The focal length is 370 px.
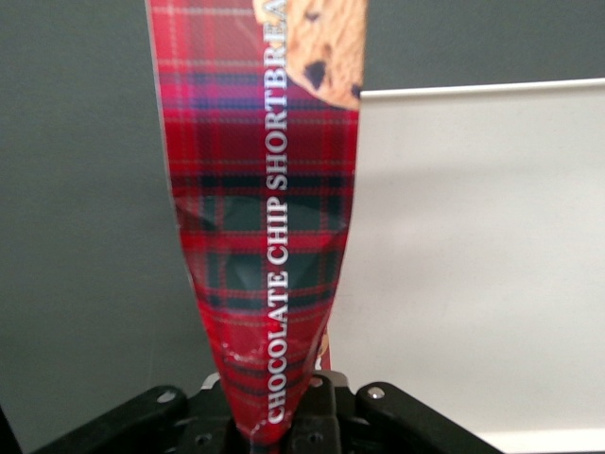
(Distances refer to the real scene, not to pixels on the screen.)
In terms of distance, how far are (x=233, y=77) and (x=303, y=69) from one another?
0.040 ft

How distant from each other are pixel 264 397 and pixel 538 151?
227 millimetres

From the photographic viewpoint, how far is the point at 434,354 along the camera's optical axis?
27.4 centimetres

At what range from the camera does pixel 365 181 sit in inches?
9.13

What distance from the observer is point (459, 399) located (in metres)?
0.29

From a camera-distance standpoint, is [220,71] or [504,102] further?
[504,102]

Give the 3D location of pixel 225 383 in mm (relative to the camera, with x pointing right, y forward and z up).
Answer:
(-18, 82, -34)

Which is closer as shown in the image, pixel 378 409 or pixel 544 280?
pixel 378 409

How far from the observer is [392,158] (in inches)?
8.94

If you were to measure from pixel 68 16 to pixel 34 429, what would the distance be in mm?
315

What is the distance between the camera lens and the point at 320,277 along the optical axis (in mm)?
74

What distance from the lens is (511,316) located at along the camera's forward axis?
26.3 centimetres

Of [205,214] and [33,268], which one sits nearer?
[205,214]

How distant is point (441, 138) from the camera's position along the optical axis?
0.22 metres

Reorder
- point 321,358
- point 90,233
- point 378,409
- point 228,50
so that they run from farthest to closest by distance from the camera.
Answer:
point 90,233 > point 321,358 > point 378,409 > point 228,50

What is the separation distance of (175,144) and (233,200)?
0.01 meters

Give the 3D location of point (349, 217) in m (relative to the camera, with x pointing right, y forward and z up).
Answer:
(0.009, 0.072, 0.003)

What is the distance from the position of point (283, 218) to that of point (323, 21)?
0.03 metres

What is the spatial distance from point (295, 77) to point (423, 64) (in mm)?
177

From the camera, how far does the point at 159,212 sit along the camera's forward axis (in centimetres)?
24.1

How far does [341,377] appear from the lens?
123 millimetres

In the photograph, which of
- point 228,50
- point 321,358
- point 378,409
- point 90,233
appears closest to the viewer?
point 228,50

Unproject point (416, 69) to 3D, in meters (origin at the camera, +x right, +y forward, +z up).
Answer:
(0.064, 0.210, 0.094)
